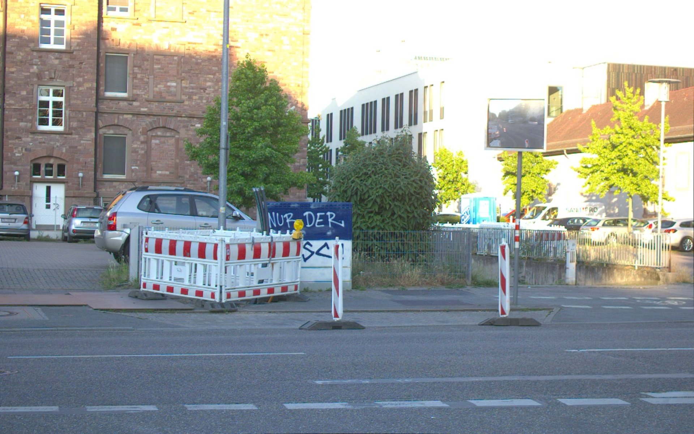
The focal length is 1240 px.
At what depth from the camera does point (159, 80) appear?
193ft

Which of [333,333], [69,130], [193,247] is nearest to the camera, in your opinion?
[333,333]

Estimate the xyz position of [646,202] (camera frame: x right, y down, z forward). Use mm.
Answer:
(16824, -547, 68951)

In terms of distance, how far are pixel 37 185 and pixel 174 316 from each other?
133ft

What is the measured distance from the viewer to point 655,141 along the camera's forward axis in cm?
5921

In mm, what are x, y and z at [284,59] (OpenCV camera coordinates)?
(-2953, -7392, 60374)

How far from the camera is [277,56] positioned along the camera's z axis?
60.3 meters

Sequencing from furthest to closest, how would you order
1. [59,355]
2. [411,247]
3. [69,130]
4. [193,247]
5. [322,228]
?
[69,130] → [411,247] → [322,228] → [193,247] → [59,355]

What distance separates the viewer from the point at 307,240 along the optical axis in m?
20.5

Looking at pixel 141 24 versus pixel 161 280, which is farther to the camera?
pixel 141 24

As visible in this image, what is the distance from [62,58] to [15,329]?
141 ft

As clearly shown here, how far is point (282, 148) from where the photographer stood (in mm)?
50897

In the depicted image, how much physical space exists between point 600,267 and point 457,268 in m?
9.19

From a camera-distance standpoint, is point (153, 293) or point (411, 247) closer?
point (153, 293)

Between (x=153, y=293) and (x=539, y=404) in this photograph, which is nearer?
(x=539, y=404)

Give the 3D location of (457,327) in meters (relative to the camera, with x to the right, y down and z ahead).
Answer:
(1.58, 1.60, 17.37)

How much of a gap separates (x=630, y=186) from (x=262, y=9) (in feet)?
80.3

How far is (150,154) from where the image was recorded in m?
58.7

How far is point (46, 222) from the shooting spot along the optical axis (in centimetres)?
5715

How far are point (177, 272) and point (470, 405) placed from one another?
11470mm

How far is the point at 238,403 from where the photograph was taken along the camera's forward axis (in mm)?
9073

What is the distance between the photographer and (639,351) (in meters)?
13.7

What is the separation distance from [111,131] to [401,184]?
35365 mm
